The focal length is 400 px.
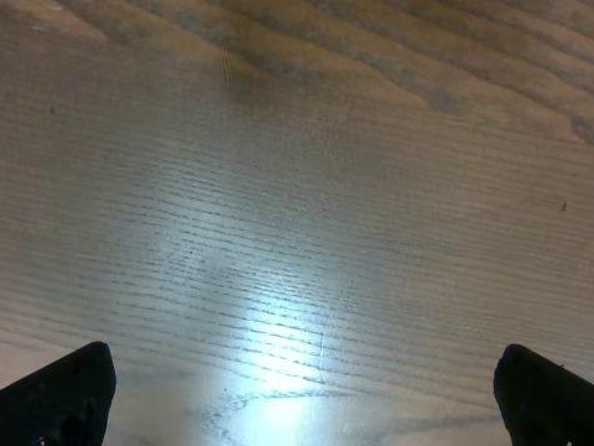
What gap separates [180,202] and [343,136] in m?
0.096

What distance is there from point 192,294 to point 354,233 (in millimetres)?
102

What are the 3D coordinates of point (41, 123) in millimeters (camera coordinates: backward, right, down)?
(-205, -131, -51)

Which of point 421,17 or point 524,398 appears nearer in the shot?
point 524,398

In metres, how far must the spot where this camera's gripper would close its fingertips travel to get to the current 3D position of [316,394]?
0.187

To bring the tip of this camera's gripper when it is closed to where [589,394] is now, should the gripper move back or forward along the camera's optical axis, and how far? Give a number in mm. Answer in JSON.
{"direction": "back", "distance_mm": 27}

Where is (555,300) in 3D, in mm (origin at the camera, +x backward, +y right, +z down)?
(-252, 164, 49)

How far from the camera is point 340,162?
219 mm

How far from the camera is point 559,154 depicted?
22.3 cm

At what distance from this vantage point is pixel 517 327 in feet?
0.841

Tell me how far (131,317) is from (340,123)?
166 mm

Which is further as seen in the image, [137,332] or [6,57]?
[137,332]

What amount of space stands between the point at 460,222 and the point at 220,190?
13.9 centimetres

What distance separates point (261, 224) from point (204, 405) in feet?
0.428

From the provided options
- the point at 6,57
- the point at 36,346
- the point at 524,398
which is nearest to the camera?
the point at 524,398

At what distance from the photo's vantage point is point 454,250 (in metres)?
0.238

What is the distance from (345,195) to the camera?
0.224 m

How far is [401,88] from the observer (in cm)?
20.8

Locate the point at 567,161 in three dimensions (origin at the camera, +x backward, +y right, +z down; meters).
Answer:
(-0.225, 0.154, -0.035)

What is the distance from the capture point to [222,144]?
0.698 feet

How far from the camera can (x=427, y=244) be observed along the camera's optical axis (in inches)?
9.29

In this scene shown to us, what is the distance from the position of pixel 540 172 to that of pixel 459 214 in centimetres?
5.1

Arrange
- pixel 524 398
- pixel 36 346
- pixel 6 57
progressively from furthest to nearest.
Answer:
pixel 36 346
pixel 6 57
pixel 524 398

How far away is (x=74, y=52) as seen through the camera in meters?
0.196

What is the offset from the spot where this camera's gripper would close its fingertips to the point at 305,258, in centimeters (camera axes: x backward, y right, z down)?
(-13.9, 0.4, -1.3)

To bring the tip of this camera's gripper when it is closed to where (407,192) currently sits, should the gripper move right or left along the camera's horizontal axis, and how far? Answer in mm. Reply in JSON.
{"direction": "right", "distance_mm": 62}

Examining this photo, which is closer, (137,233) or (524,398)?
(524,398)
